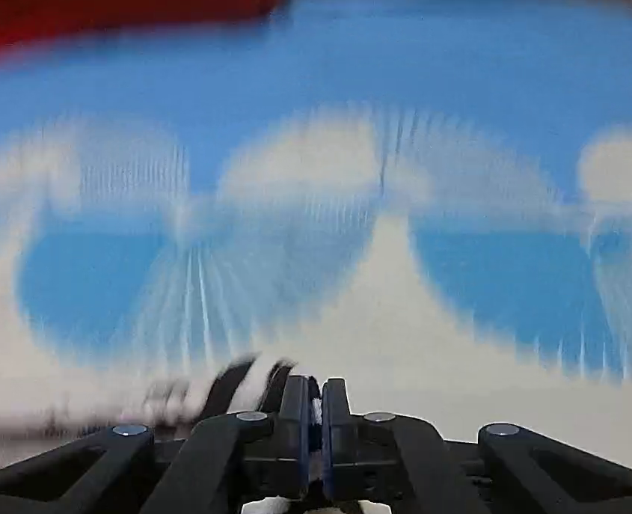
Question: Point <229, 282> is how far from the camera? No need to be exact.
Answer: 35 cm

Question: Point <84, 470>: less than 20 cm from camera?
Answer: Yep

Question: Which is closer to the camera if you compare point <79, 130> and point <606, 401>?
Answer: Point <606, 401>

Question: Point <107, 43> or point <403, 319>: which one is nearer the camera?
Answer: Point <403, 319>

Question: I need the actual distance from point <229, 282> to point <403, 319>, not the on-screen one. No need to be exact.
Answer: 11 cm

